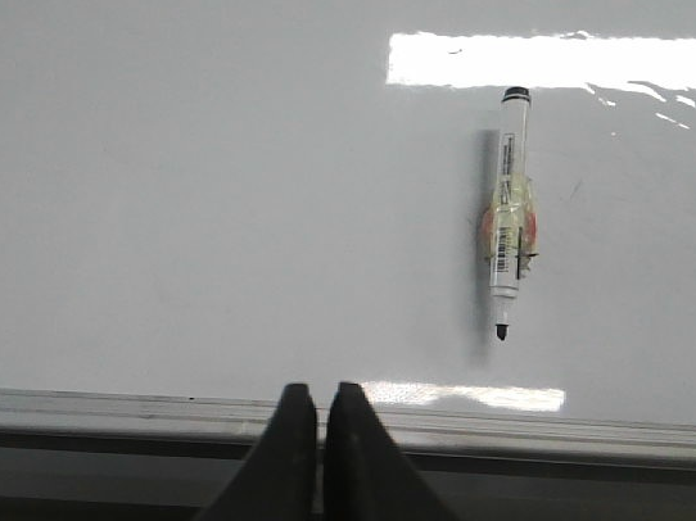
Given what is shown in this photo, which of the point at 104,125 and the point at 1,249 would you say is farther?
the point at 104,125

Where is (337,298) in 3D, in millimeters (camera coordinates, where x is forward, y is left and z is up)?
(336, 6, -20)

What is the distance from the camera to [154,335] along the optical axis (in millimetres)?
323

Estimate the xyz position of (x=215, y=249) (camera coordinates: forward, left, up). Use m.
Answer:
(0.337, 0.071, 0.006)

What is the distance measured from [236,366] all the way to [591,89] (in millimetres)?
259

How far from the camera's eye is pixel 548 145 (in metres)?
0.37

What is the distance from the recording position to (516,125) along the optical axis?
1.119 feet

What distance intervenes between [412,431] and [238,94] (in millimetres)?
209

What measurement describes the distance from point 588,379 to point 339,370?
129 mm

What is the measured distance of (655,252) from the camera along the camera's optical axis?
35.6 centimetres

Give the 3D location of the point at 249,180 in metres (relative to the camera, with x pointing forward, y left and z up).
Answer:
(0.349, 0.055, 0.045)

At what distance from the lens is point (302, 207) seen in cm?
34.7

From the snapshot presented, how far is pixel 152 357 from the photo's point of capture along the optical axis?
0.32m

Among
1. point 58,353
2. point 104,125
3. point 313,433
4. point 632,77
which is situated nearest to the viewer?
point 313,433

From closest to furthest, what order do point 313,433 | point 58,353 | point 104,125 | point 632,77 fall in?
point 313,433 < point 58,353 < point 104,125 < point 632,77

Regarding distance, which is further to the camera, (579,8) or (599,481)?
(579,8)

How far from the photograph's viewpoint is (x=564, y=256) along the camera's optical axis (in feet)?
1.16

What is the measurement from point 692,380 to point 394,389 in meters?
0.16

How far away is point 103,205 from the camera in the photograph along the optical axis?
0.34m

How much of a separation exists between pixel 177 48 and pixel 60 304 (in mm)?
161

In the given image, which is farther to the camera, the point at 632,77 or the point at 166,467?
the point at 632,77

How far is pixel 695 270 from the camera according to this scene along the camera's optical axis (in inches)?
14.00

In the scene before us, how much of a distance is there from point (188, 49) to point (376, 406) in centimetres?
22.9
